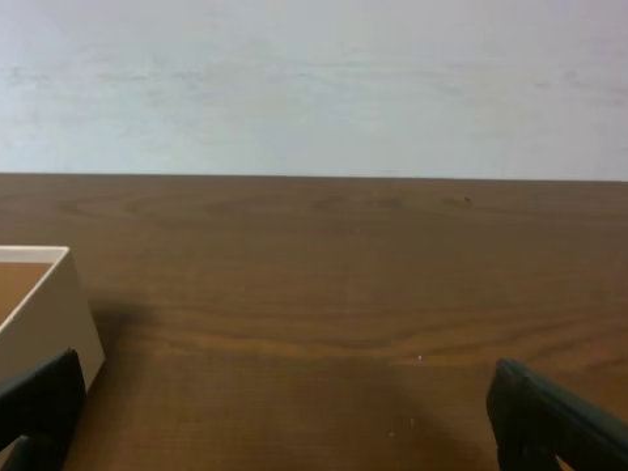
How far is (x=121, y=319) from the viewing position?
1.155ft

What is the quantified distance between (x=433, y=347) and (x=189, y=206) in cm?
34.4

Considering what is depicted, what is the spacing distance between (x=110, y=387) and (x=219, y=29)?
428 millimetres

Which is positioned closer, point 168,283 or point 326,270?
point 168,283

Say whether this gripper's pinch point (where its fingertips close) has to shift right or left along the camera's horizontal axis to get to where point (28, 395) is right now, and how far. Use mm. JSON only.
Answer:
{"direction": "left", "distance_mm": 44}

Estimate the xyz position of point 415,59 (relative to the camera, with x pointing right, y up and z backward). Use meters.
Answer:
(0.125, 0.220, -0.538)

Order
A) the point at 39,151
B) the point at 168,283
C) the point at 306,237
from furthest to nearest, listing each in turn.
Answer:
the point at 39,151 → the point at 306,237 → the point at 168,283

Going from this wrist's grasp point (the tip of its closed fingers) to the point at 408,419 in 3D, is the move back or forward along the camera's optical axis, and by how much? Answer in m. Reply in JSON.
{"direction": "forward", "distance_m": 0.188}

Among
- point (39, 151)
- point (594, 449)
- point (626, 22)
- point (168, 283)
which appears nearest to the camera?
point (594, 449)

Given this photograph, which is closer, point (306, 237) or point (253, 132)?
point (306, 237)

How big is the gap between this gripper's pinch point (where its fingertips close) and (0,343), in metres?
0.178

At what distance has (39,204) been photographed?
0.530 metres

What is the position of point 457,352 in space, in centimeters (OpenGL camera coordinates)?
(10.9, -9.0, -33.5)

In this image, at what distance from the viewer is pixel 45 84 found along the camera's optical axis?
21.64 inches

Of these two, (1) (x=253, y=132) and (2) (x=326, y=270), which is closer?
(2) (x=326, y=270)

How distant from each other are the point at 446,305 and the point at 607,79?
0.398 meters

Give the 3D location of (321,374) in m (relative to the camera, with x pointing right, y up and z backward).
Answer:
(0.005, -0.102, -0.311)

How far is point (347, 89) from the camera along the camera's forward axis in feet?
1.822

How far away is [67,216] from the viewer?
1.653 ft

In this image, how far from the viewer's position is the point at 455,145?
1.950 ft

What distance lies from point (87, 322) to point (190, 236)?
0.198m

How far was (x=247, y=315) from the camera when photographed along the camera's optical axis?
361mm

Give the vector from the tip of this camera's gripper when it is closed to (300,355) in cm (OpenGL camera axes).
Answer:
(-0.4, -5.7, -23.2)

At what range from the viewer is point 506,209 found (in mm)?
540

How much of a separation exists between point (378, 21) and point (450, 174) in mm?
231

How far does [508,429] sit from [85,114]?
63.7 centimetres

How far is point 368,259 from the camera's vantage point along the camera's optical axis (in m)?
0.439
